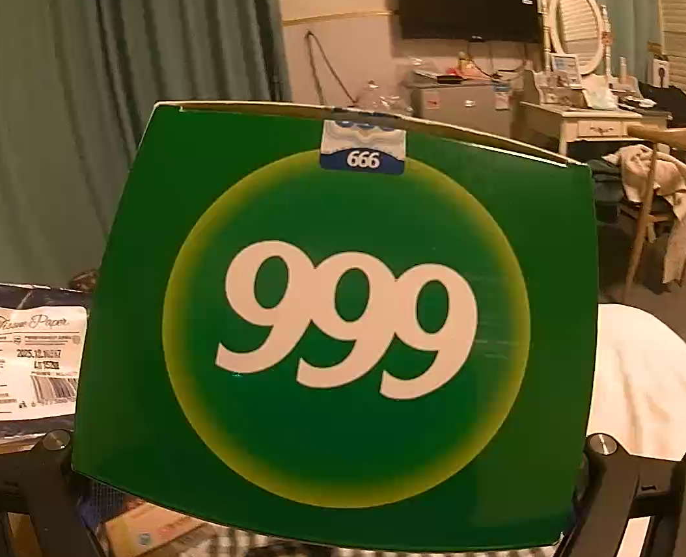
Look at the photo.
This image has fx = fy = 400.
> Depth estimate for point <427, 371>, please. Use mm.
Somewhere near 73 millimeters.
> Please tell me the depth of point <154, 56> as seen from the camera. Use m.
It's 1.627 meters away.
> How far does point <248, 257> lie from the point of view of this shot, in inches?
It's roughly 3.1 inches from the lens.
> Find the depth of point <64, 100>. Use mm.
1288 millimeters or so.
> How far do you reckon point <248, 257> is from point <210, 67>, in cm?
About 202.2 centimeters apart.
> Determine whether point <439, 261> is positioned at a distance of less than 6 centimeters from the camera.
no
